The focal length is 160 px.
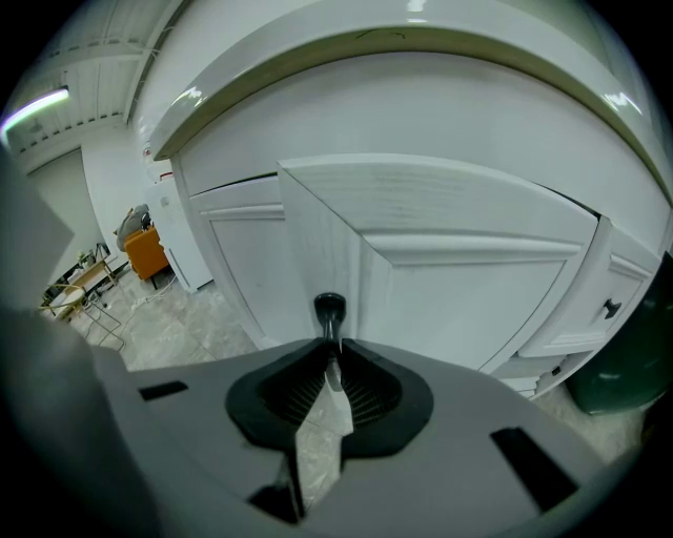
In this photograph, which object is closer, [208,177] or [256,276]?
[208,177]

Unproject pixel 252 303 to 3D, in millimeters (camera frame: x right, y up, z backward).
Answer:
(-189, -90, -334)

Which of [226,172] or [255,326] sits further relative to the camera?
[255,326]

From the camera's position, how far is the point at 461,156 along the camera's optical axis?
8.5 centimetres

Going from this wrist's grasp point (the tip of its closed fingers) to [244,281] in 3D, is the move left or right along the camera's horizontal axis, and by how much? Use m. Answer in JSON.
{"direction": "left", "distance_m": 0.177}

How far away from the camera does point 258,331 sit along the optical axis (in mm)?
421

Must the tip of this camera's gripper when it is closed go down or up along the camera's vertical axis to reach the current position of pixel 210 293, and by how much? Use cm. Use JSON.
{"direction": "down", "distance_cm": 16.8}

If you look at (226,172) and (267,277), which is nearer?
(226,172)

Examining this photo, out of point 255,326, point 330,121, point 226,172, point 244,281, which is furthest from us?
point 255,326

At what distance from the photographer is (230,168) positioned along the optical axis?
0.529ft

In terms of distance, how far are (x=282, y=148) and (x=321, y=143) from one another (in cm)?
4.2

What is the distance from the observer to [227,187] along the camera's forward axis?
0.592ft

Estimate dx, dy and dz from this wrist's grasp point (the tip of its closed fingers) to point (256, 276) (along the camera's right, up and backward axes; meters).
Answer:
(-0.137, 0.030, -0.162)

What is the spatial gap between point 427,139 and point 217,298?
1283 millimetres

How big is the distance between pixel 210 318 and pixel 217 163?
0.987 meters

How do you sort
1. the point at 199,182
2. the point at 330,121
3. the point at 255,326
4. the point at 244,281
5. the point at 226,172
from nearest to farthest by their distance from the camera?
the point at 330,121 < the point at 226,172 < the point at 199,182 < the point at 244,281 < the point at 255,326

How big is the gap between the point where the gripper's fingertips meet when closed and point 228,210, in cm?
22.3

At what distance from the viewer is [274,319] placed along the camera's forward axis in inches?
13.17

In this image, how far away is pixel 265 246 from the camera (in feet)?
0.707

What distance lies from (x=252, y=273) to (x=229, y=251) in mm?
61

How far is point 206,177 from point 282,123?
0.525ft

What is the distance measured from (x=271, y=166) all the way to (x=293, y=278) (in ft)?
0.494

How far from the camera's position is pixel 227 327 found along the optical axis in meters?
0.746

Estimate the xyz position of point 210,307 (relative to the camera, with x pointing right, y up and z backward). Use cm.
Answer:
(-82.5, -28.7, -87.4)

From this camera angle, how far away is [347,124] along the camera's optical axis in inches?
4.00

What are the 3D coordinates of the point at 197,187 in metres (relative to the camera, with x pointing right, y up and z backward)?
(-0.234, 0.130, -0.202)

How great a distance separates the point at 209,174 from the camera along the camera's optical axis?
17.8cm
